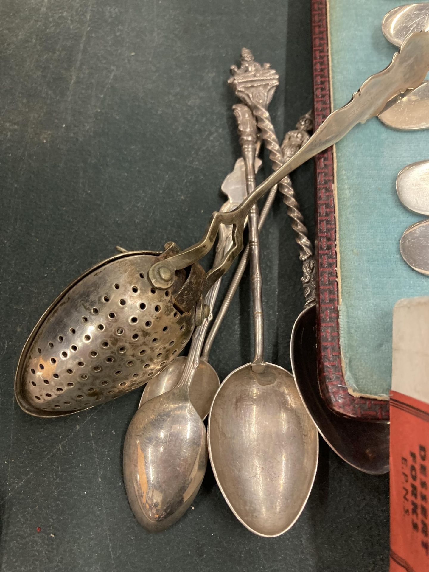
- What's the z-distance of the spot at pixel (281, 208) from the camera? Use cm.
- approximately 17.4 centimetres
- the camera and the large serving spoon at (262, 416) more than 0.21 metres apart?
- nope
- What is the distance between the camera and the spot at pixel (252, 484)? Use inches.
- approximately 6.3 inches
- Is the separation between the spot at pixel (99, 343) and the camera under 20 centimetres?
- yep
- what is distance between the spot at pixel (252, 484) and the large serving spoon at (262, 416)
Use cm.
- approximately 2.2 centimetres
